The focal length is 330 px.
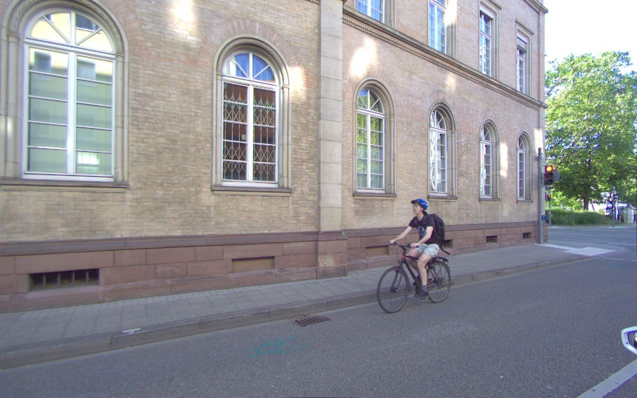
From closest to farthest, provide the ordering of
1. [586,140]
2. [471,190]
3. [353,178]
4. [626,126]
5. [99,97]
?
[99,97] < [353,178] < [471,190] < [626,126] < [586,140]

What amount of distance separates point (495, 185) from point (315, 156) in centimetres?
864

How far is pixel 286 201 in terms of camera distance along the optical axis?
661cm

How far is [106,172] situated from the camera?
17.7ft

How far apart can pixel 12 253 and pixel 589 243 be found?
59.3ft

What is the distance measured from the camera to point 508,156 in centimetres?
1306

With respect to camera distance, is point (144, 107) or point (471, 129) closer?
point (144, 107)

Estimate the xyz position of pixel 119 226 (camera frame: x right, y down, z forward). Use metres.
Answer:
(-3.25, 0.38, 5.27)

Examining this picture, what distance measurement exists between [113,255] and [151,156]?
1647 millimetres

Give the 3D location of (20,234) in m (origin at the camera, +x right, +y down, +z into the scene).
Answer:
(-4.32, 0.46, 4.69)

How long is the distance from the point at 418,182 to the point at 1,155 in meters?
8.79

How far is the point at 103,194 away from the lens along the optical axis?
513 centimetres

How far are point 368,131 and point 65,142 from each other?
6647 millimetres

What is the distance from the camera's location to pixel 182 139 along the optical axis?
5.70 meters

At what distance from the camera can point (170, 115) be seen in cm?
563

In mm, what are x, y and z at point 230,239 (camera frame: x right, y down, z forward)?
(-1668, 681, 6021)

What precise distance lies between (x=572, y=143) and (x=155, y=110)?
34562 millimetres

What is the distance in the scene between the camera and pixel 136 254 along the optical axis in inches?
208

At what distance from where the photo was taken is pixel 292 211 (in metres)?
6.69

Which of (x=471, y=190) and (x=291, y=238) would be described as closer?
(x=291, y=238)

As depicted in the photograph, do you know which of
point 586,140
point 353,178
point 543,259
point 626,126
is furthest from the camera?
point 586,140

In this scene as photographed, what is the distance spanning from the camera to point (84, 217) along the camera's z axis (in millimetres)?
5044

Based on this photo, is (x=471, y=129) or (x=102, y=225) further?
(x=471, y=129)
